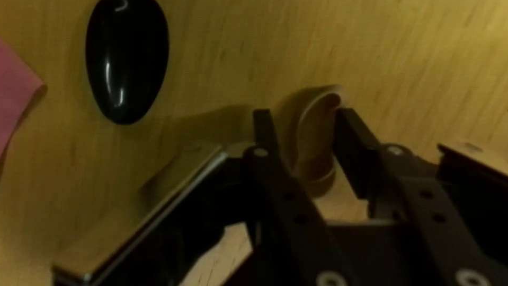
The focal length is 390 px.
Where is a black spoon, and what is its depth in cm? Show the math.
Location: (127, 41)
Opposite edges: (91, 14), (163, 14)
Size in the image = 163 - 91 = 72 px
Actual size: about 2.9 cm
Distance from the camera = focal length * actual size / size in the image = 390 * 2.9 / 72 = 15.7 cm
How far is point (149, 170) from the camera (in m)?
0.199
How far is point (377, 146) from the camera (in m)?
0.129
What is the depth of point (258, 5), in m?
0.167
